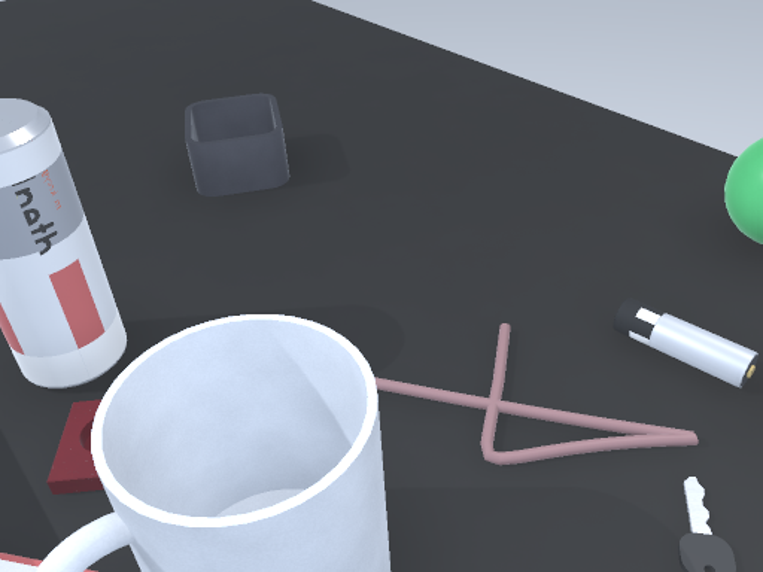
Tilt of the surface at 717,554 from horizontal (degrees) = 0 deg
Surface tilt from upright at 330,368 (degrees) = 0 deg
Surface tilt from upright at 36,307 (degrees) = 0 deg
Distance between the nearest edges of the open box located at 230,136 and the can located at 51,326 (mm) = 137 mm
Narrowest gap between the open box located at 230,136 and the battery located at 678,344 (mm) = 253 mm
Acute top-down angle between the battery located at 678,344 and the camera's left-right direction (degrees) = 43 deg
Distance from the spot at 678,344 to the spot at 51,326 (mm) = 296 mm
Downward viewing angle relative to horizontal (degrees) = 38 deg
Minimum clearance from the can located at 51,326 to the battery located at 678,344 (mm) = 251 mm
